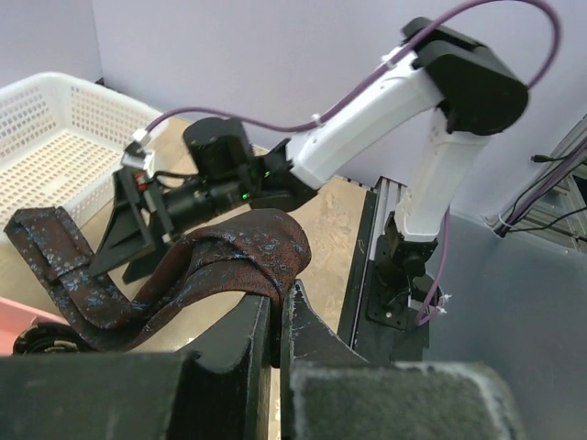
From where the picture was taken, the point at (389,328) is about 59.1 centimeters away.
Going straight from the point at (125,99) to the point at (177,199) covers 34.5 centimeters.
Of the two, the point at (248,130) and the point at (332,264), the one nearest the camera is the point at (332,264).
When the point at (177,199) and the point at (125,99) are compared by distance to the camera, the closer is the point at (177,199).
